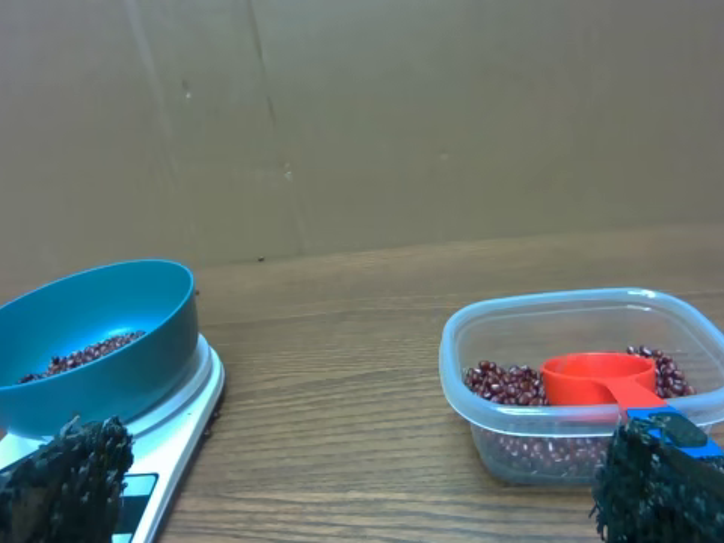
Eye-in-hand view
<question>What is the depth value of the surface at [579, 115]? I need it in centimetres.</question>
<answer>I'd say 53.4 centimeters.</answer>
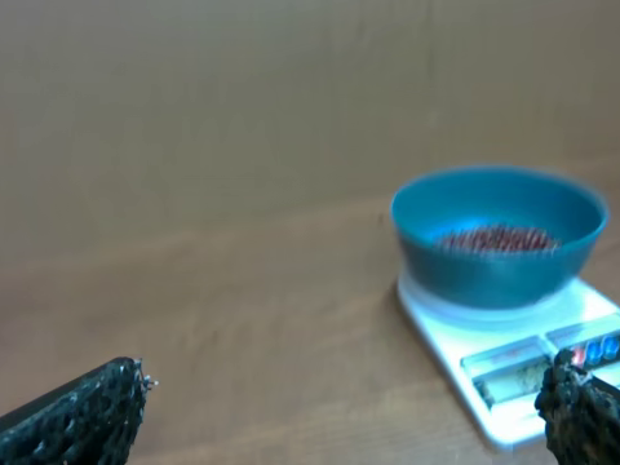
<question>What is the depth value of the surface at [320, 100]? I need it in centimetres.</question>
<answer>I'd say 57.6 centimeters.</answer>
